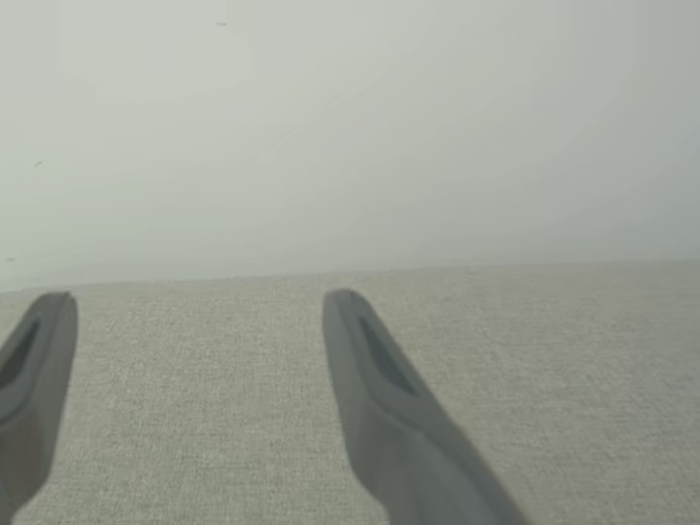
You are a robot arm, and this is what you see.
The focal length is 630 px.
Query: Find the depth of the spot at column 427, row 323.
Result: 39.3 centimeters
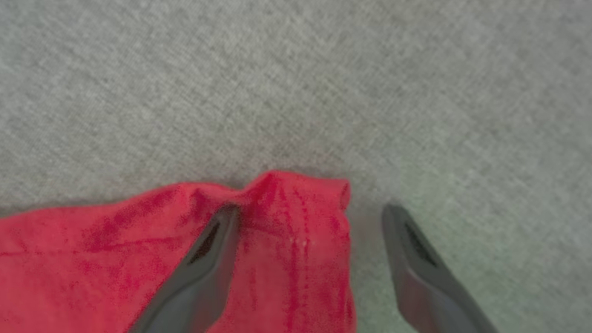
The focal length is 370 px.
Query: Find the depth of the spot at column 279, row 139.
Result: 9.4 centimeters
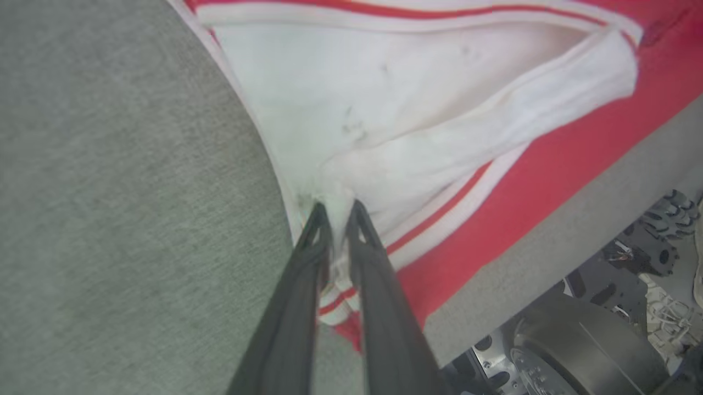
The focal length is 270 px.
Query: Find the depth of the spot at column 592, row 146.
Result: 13.4 centimeters
